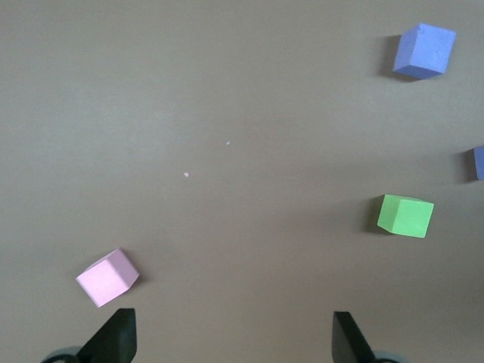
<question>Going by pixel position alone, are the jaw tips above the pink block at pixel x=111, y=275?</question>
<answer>No.</answer>
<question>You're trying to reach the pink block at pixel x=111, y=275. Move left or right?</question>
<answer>Left.</answer>
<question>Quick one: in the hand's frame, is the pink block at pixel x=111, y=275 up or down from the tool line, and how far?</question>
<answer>90 mm down.</answer>
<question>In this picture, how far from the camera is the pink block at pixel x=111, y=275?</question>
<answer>Around 541 mm.</answer>
